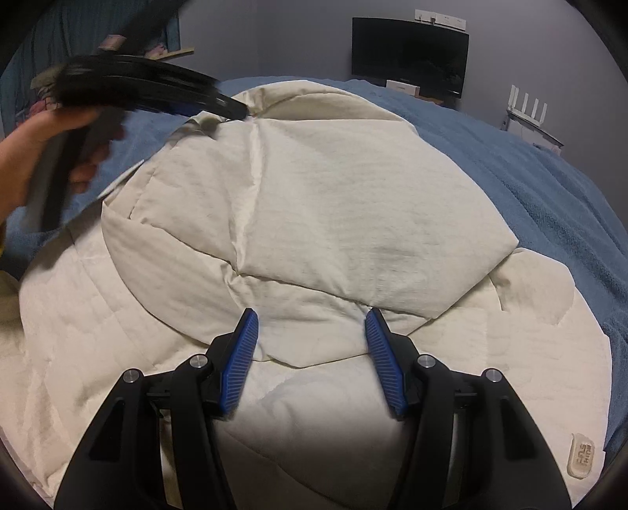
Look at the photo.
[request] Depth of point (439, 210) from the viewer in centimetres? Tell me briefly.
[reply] Seen from the camera, point (439, 210) lies at a depth of 12.7 cm.
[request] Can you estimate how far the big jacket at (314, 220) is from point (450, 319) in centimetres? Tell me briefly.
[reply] The real-world distance between point (450, 319) and the big jacket at (314, 220) is approximately 9.5 cm.
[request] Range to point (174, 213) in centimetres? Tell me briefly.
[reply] In this image, the depth of point (174, 213) is roughly 12.1 cm.
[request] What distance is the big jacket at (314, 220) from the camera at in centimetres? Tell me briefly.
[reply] The big jacket at (314, 220) lies at roughly 12.9 cm from the camera.
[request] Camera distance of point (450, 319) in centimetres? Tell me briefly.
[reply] Seen from the camera, point (450, 319) lies at a depth of 11.7 cm.
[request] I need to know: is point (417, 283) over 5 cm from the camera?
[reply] Yep.
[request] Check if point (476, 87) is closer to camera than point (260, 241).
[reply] Nope.
